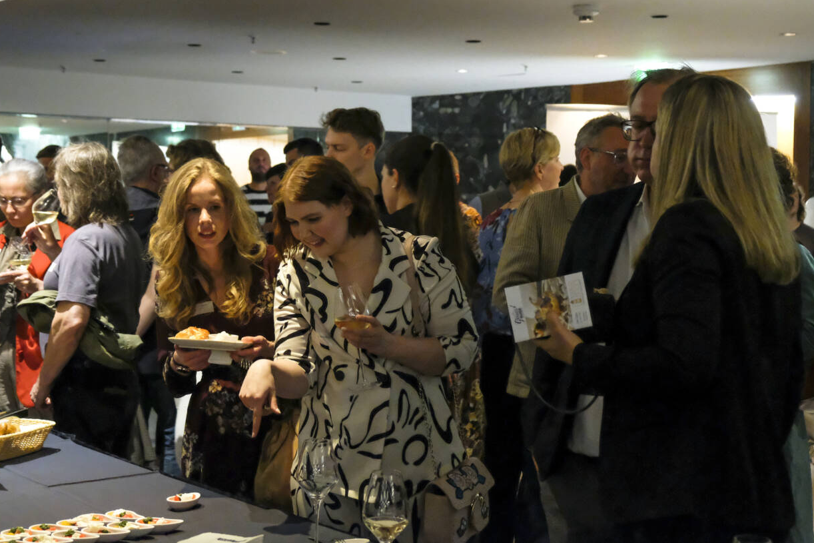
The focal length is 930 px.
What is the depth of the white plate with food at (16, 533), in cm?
180.3
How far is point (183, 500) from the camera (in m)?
1.99
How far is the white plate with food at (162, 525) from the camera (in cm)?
186.2
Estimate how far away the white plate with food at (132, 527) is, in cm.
182.8
